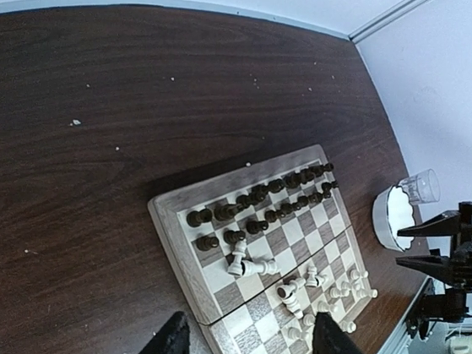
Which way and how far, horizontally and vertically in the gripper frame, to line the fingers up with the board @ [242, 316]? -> left by 0.4 inches; down by 6.8 inches
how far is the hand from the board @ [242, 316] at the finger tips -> 8.8 inches
